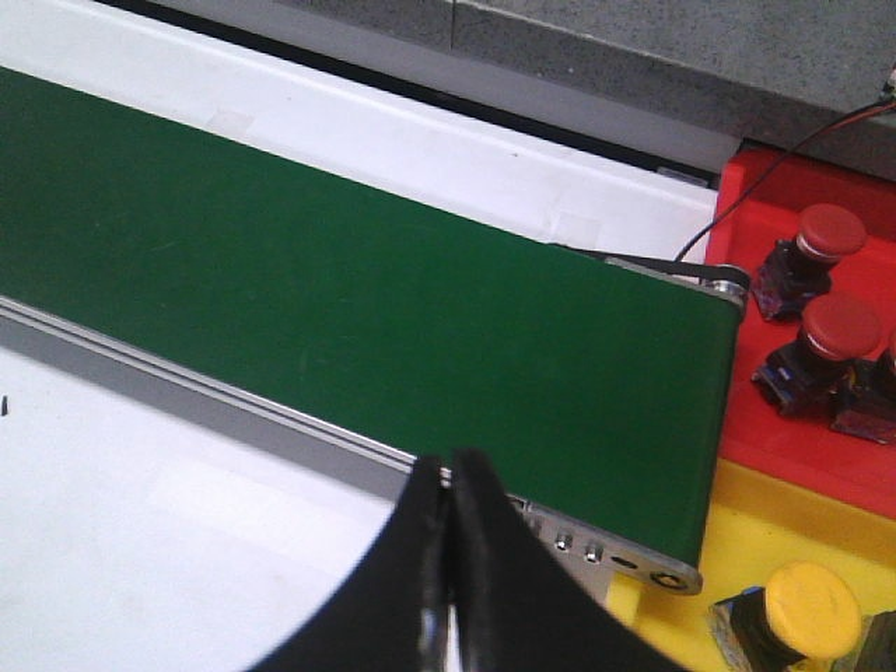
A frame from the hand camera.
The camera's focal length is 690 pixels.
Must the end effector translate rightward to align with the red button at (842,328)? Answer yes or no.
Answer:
Yes
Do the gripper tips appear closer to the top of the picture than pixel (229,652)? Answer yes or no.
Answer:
Yes
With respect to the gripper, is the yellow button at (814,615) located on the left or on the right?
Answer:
Right
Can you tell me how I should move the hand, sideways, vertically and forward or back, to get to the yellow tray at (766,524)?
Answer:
169 mm right, 162 mm down, 214 mm forward
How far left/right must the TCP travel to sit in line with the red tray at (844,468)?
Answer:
223 mm right
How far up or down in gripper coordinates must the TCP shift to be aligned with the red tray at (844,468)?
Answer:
146 mm down
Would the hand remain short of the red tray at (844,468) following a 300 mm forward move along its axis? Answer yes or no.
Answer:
No
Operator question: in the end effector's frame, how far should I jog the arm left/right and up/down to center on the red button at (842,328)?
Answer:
200 mm right, 59 mm down
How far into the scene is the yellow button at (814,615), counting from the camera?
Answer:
Approx. 277 mm
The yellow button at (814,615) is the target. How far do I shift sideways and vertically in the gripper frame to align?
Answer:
144 mm right, 136 mm down
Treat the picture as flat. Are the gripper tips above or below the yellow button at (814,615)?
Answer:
Above
